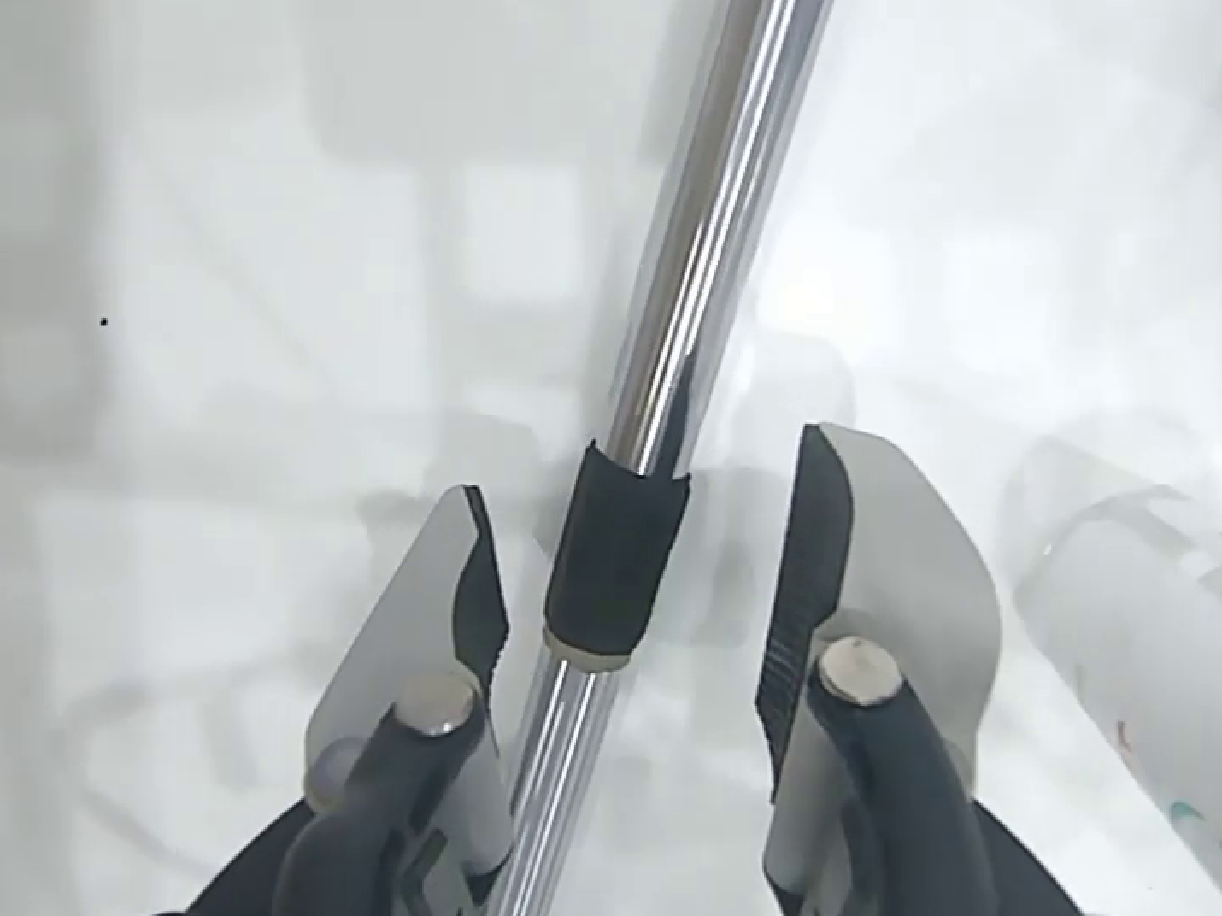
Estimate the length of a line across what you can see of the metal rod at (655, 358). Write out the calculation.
Real span: about 1.6 cm
Edge pixels: (621, 348), (715, 376)
Apparent span = sqrt((715 - 621)^2 + (376 - 348)^2) = 98 px
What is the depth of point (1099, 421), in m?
0.143
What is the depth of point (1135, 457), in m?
0.144
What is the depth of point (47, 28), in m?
0.130
